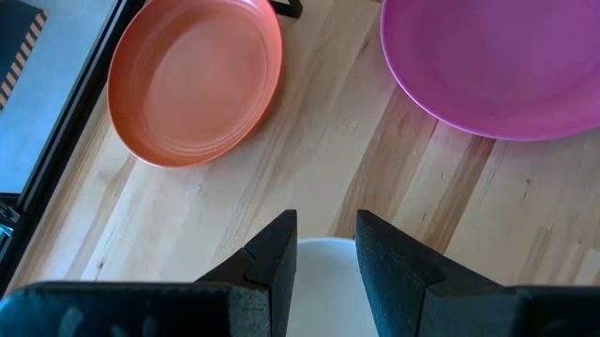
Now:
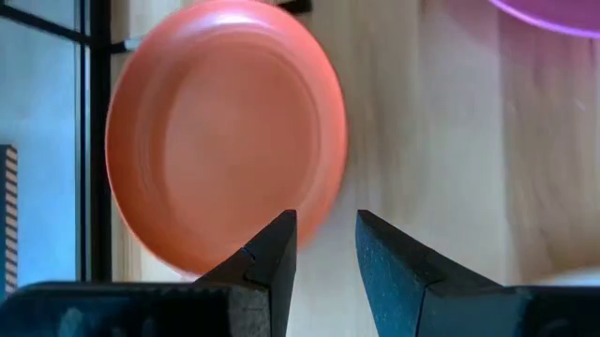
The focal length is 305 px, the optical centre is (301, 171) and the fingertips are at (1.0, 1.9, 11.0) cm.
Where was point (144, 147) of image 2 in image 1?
[142, 62]
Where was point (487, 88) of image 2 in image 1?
[371, 119]
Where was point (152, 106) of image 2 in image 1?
[160, 34]
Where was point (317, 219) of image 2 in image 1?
[222, 151]
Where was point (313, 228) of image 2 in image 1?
[215, 158]
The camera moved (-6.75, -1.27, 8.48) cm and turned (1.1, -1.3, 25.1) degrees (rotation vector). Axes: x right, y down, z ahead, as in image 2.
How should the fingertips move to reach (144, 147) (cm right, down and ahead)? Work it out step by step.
In image 1: (142, 62)
Lens distortion: small, but the shift is too small to rely on once the turn is undone
Depth ≈ 25.2 cm
Right of the camera = (x - centre x) × depth / focal length = (144 - 301) × 25.2 / 305 = -13.0 cm
Down from the camera = (y - centre y) × depth / focal length = (147 - 171) × 25.2 / 305 = -2.0 cm
From the fingertips = (right, down, depth) - fingertips = (-13.0, -2.0, 25.2) - (1.0, 1.9, 11.0) = (-14.0, -3.9, 14.2) cm
If I closed now, would that point be between the fingertips? no
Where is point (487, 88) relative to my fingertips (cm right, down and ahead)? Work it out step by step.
In image 1: (371, 119)
Lens distortion: small
With the camera's turn undone = (371, 119) rotated by (-1.1, 1.3, -25.1) degrees = (350, 98)
Parallax in x = 350 - 487 = -137 px
Pixels from centre = 350 - 301 = 49 px
Depth = (focal length × move right - pixels from centre × move ahead) / parallax = (305 × (-6.75) - 49 × 8.48) / (-137) = (-2058.75 - 415.52) / (-137) = -2474.27 / (-137) = 18.1 cm
Right of the camera = (x - centre x) × depth / focal length = (487 - 301) × 18.1 / 305 = 11.0 cm
Down from the camera = (y - centre y) × depth / focal length = (88 - 171) × 18.1 / 305 = -4.9 cm
From the fingertips = (right, down, depth) - fingertips = (11.0, -4.9, 18.1) - (1.0, 1.9, 11.0) = (10.0, -6.8, 7.1) cm
If I closed now, would that point be between the fingertips? no
